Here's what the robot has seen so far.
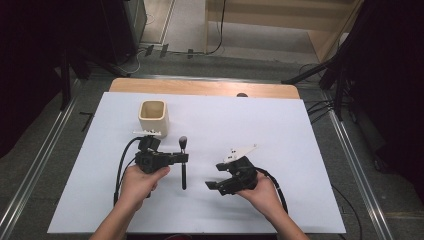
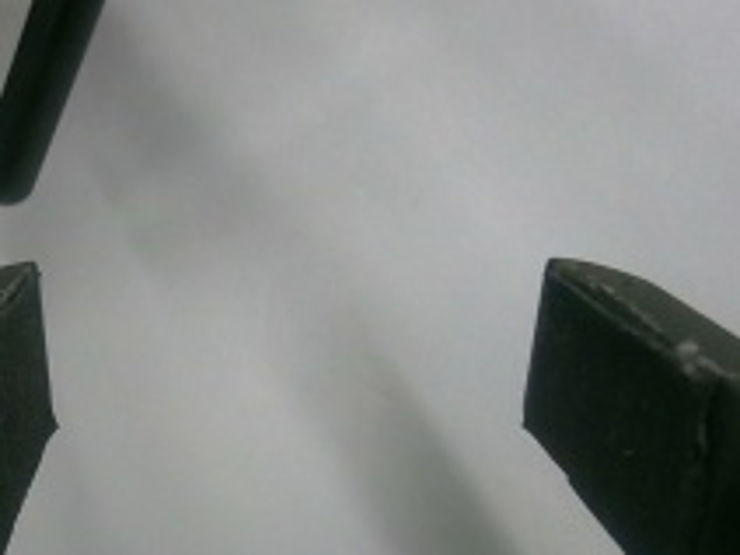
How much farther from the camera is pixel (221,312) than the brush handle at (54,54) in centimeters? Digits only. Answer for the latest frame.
4
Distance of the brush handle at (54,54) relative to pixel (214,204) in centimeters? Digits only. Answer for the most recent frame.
6
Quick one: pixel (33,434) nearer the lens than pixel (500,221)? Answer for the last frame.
Yes.
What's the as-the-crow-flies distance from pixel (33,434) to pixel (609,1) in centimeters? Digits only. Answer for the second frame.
17
